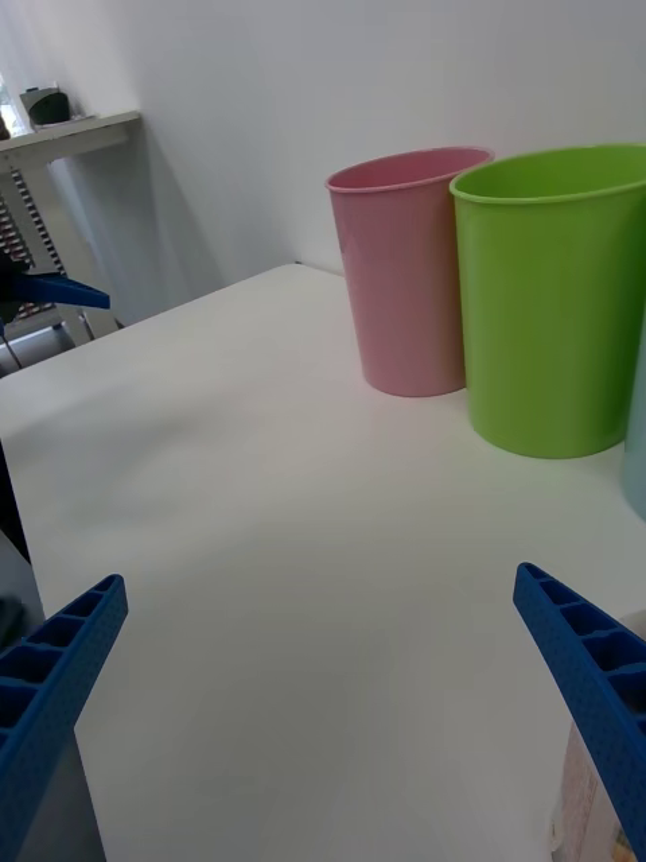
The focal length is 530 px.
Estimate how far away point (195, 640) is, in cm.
37.9
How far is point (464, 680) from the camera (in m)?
0.32
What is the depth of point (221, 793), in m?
0.29
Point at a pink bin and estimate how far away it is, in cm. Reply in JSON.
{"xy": [405, 283], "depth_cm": 50.9}
